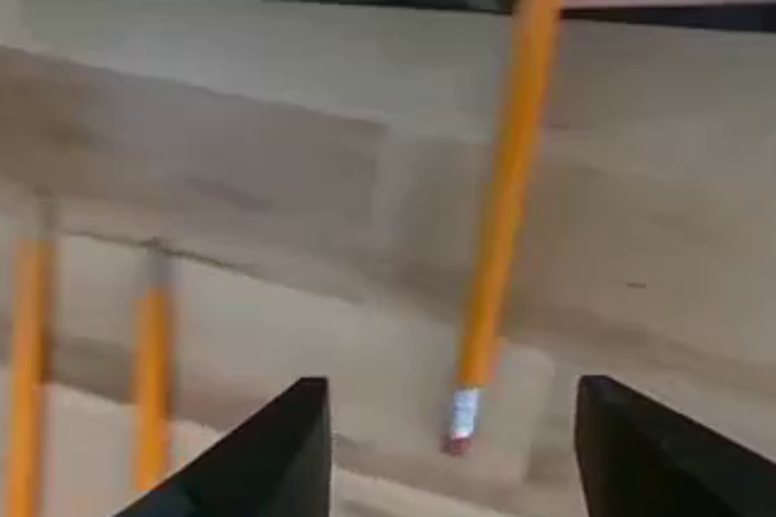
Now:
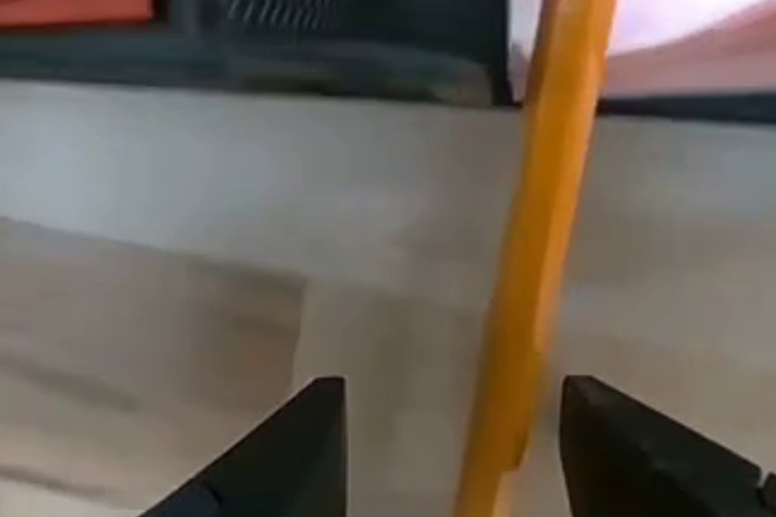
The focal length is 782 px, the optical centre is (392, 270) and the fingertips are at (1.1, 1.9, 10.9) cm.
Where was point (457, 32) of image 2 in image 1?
out of view
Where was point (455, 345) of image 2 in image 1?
[475, 168]
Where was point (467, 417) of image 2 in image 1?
[481, 217]
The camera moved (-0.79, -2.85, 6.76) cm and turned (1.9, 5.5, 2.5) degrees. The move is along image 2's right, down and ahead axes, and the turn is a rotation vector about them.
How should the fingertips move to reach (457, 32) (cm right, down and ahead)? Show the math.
Match in image 1: out of view, so can't triangulate
Depth by eye ≈ 10.4 cm
Right of the camera = (x − centre x) × depth ÷ focal length = (457 − 392) × 10.4 ÷ 782 = 0.9 cm
Down from the camera = (y − centre y) × depth ÷ focal length = (32 − 270) × 10.4 ÷ 782 = -3.2 cm
Offset = (right, down, depth) − fingertips = (0.9, -3.2, 10.4) − (1.1, 1.9, 10.9) = (-0.2, -5.1, -0.5) cm
Between the fingers? no
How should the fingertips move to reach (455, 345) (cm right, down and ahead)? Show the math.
Match in image 1: (475, 168)
Lens distortion: small
Without the rotation = (475, 168) rotated by (-1.9, -5.5, -2.5) degrees = (396, 193)
Parallax in y = 193 − 345 = -152 px
Pixels from centre = 193 − 270 = -77 px
Depth = (focal length × move down − pixels from centre × move ahead) ÷ parallax = (782 × (-2.85) − (-77) × 6.76) ÷ (-152) = (-2228.7 − (-520.52)) ÷ (-152) = -1708.18 ÷ (-152) = 11.2 cm
Right of the camera = (x − centre x) × depth ÷ focal length = (455 − 392) × 11.2 ÷ 782 = 0.9 cm
Down from the camera = (y − centre y) × depth ÷ focal length = (345 − 270) × 11.2 ÷ 782 = 1.1 cm
Offset = (right, down, depth) − fingertips = (0.9, 1.1, 11.2) − (1.1, 1.9, 10.9) = (-0.2, -0.8, 0.3) cm
Between the fingers? maybe
